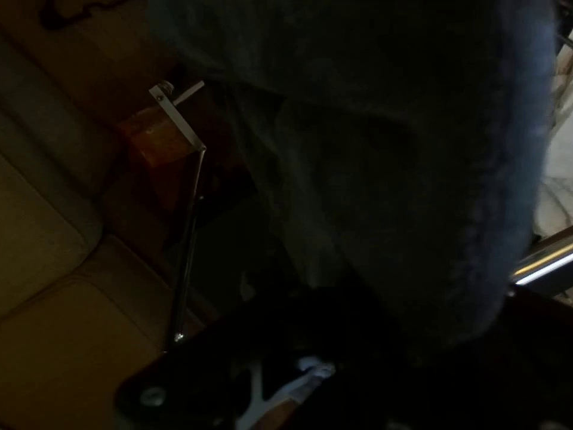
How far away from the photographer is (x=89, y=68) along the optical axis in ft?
3.590

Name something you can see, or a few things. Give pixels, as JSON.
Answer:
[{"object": "robe", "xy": [379, 149]}]

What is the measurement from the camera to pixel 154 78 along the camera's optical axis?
1130 mm

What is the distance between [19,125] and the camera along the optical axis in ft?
2.693

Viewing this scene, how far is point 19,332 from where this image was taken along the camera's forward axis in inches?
34.19

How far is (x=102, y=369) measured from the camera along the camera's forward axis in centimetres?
93.1

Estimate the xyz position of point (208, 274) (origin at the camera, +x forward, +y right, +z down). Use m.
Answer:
(0.853, -0.152, 0.116)

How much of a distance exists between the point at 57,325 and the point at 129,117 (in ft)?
1.842

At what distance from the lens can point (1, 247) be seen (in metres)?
0.760

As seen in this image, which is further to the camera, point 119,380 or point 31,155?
point 119,380

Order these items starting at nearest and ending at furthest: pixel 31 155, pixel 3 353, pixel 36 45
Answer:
pixel 31 155 < pixel 3 353 < pixel 36 45

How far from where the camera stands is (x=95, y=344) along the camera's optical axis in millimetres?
898

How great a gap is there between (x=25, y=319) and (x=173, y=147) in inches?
22.27

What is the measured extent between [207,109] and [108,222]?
0.405m

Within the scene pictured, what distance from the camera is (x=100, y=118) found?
3.797 ft

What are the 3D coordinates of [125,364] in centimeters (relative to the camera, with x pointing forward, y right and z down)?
(92.8, -34.1, 31.6)

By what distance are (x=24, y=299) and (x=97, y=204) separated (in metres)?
0.228

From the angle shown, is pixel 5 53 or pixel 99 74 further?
pixel 99 74
